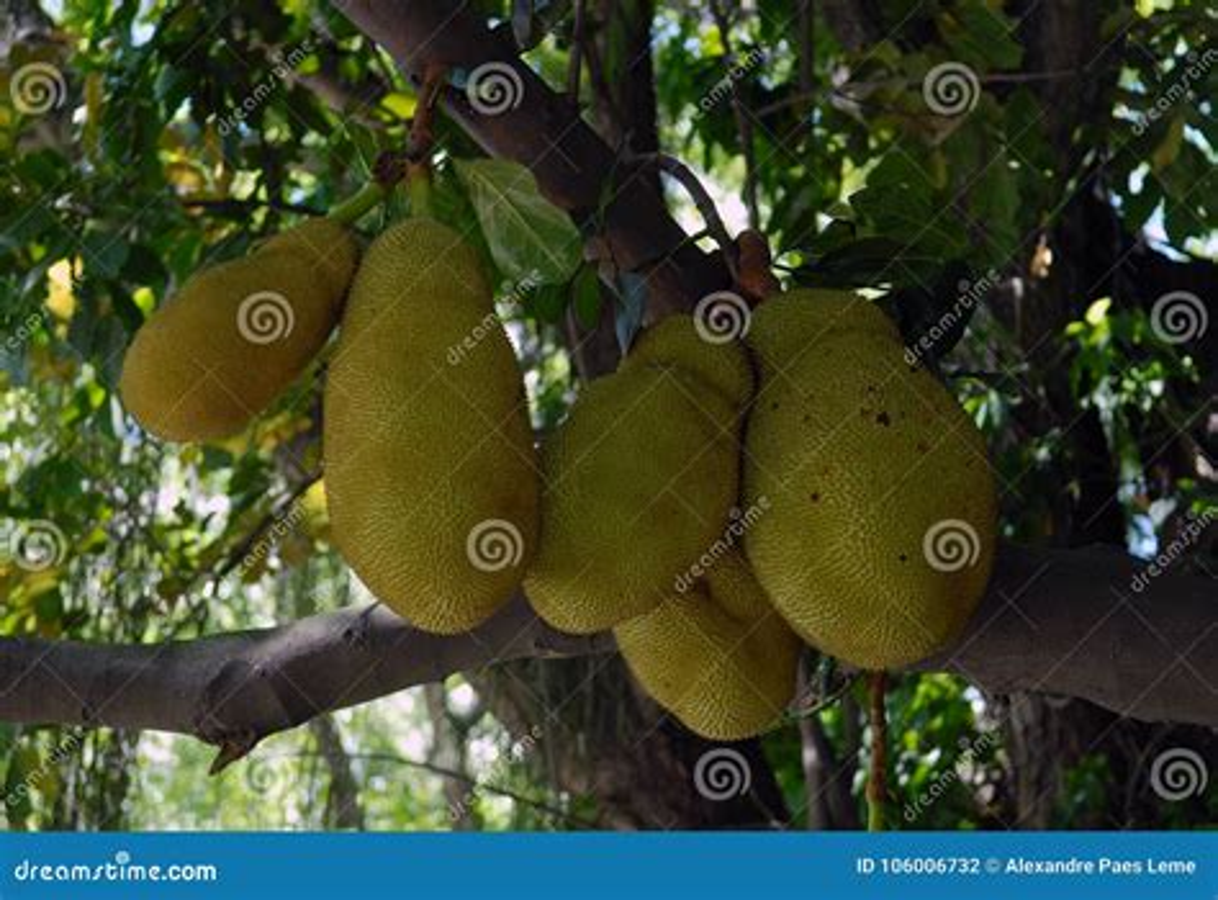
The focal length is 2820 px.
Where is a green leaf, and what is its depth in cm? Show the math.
Pixel: (520, 222)
Edges: (471, 160), (566, 279)
Size in the image = sqrt((566 - 471)**2 + (279 - 160)**2) = 152 px
True size ~ 14.3 cm
Depth = focal length * true size / size in the image = 2820 * 14.3 / 152 = 265.3 cm
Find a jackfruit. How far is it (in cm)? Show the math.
Pixel: (427, 435)
Edges: (412, 219), (448, 631)
Size in the image = sqrt((448 - 412)**2 + (631 - 219)**2) = 414 px
True size ~ 35.9 cm
Depth = focal length * true size / size in the image = 2820 * 35.9 / 414 = 244.5 cm
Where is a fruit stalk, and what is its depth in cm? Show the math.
Pixel: (877, 754)
Edges: (874, 829), (880, 672)
Size in the image = sqrt((880 - 874)**2 + (829 - 672)**2) = 157 px
True size ~ 15.6 cm
Depth = focal length * true size / size in the image = 2820 * 15.6 / 157 = 280.2 cm
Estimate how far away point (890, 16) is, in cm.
412.5
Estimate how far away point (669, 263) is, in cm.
278.7
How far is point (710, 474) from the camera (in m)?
2.54
